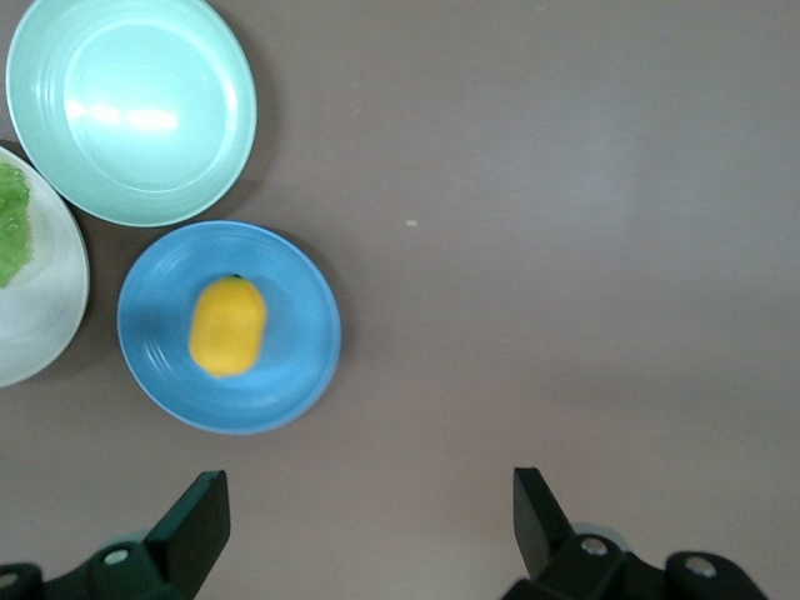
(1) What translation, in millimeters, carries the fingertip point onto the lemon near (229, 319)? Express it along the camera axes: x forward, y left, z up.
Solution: (235, 133, 45)
